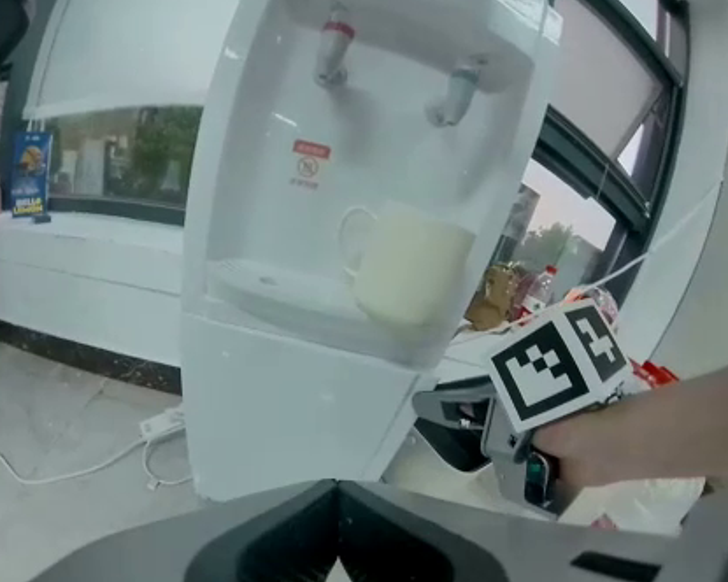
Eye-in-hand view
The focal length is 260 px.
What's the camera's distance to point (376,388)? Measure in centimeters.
29.2
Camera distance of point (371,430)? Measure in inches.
12.2
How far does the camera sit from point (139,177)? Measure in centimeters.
73.4
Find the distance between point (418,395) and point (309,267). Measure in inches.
6.9
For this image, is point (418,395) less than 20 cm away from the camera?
no
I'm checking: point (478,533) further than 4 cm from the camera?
yes
